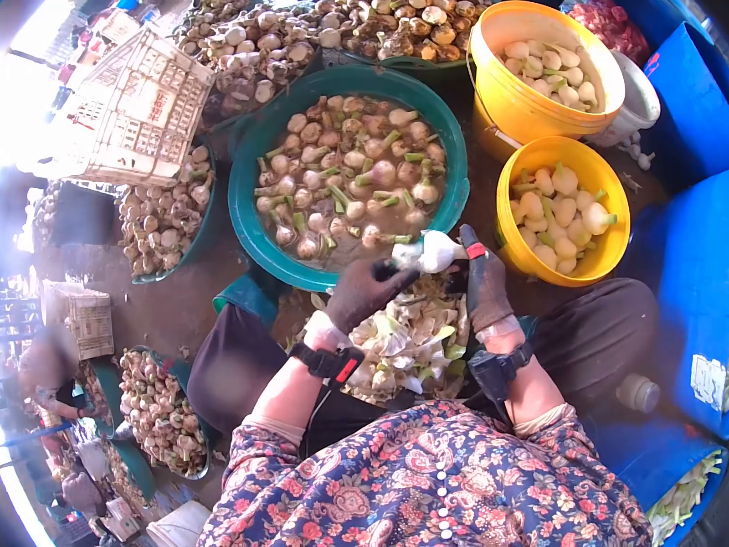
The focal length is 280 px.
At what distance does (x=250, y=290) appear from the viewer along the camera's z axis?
595 millimetres

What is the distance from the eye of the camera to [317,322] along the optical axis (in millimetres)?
356

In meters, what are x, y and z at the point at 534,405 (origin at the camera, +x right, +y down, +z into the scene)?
(0.222, 0.170, 0.286)

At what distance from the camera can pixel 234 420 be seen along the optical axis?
1.235 feet

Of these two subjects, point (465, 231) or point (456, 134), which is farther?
point (456, 134)

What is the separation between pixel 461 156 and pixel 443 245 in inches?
10.57

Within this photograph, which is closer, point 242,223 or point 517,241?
point 517,241

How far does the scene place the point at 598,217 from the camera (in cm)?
38.1

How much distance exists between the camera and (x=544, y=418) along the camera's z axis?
0.892 ft

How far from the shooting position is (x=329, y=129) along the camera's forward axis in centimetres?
62.1

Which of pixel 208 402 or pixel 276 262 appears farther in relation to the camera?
pixel 276 262

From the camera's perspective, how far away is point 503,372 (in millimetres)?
299

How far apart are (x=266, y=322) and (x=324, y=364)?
271mm

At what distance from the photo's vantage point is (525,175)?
1.628 feet

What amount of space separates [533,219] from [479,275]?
11.13 inches

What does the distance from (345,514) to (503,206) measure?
1.510 ft

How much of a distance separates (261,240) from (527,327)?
0.596m

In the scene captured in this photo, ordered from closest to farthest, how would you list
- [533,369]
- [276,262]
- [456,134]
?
1. [533,369]
2. [456,134]
3. [276,262]

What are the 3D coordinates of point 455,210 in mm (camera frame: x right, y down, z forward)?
(172, -120, 506)

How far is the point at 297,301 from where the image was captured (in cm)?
75.3

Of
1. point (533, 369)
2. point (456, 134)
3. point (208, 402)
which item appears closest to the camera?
point (533, 369)

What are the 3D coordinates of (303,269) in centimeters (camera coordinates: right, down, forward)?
(-13.3, -0.8, 60.5)

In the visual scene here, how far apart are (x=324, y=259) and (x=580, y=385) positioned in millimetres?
553
